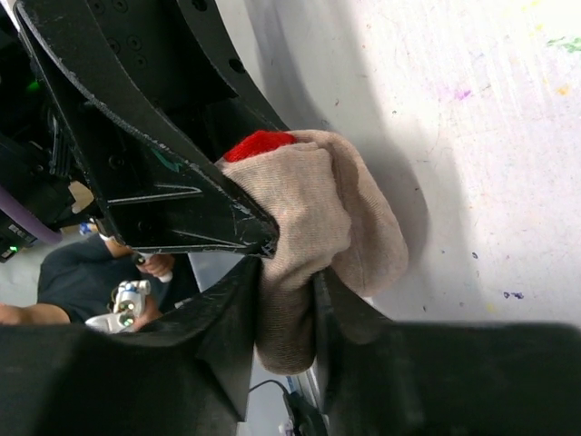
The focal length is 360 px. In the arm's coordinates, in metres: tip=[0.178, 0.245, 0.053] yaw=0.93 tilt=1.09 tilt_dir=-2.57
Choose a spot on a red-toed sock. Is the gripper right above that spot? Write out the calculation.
Red-toed sock: at (310, 177)
Where the gripper would land: (367, 232)
Offset right in the image: about 0.013 m, after correcting for the viewing angle (in raw pixels, the point is left of the landing spot)
Offset up in the image: about 0.042 m
Image right, in the arm's axes = (cos(yaw), sin(yaw)) = (cos(0.93), sin(0.93)) = (0.598, 0.802)
Image up, in the arm's axes = (-sin(yaw), cos(yaw)) = (-0.802, 0.598)
Move = offset right * image right + offset up * image up = 0.013 * (0.598, 0.802) + 0.042 * (-0.802, 0.598) = (-0.026, 0.036) m
Goal = tip + move = (0.178, 0.245) + (-0.026, 0.036) = (0.152, 0.281) m
Distance to move = sqrt((-0.026)^2 + 0.036^2) = 0.044 m
Lined up (within 0.02 m)? 0.044 >= 0.02, so no
